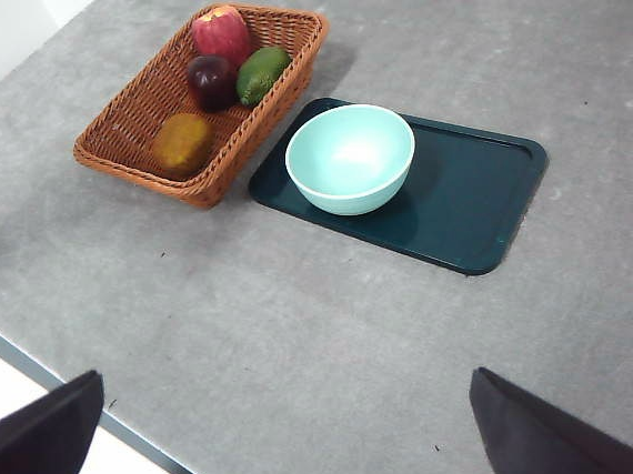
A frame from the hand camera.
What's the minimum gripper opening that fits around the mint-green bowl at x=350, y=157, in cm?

11.8 cm.

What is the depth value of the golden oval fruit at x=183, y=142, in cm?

53.0 cm.

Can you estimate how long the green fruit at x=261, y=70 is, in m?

0.075 m.

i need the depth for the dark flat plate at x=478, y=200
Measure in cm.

46.8 cm.

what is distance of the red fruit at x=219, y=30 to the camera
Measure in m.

0.591 m.

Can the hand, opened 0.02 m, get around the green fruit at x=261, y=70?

No.

